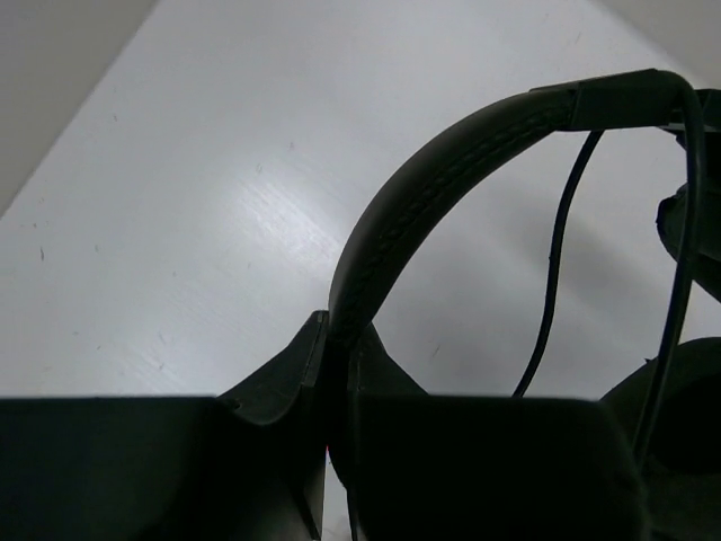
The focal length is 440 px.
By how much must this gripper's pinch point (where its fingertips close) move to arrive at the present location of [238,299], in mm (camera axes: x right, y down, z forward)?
(-98, 4, 226)

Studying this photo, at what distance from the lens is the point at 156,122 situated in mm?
369

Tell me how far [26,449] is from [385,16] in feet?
1.32

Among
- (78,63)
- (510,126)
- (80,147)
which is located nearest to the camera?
(510,126)

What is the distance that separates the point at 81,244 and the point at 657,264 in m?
0.49

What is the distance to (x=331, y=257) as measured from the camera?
14.65 inches

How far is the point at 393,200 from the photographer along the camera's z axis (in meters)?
0.10

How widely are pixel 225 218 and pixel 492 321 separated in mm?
241

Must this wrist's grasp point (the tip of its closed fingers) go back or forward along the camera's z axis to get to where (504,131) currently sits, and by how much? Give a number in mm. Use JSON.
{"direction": "back", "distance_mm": 50}

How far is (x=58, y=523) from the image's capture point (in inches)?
1.11

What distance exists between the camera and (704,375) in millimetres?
147

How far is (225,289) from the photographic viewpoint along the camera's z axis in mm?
375

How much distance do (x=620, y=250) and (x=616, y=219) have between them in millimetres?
26

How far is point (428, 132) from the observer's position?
36.6cm

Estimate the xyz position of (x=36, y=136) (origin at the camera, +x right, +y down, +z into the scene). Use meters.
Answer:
(-0.263, -0.112, 0.354)

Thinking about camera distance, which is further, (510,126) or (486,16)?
(486,16)

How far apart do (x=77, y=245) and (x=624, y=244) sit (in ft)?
1.52

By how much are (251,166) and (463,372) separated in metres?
0.25

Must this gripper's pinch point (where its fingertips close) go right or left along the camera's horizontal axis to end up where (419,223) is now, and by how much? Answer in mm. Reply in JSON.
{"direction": "right", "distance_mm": 20}

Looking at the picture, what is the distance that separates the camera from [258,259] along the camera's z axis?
1.224 feet

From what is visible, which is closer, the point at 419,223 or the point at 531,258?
the point at 419,223

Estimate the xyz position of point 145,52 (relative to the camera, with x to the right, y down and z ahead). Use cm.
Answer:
(-18.0, -18.6, 36.7)

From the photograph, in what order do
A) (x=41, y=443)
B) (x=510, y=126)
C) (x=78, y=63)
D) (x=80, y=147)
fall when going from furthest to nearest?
(x=80, y=147), (x=78, y=63), (x=510, y=126), (x=41, y=443)

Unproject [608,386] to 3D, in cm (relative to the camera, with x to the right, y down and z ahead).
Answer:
(21.1, 9.4, 37.2)

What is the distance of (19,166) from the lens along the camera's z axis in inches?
14.16

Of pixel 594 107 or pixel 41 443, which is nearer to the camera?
pixel 41 443

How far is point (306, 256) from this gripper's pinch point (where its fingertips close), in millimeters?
229
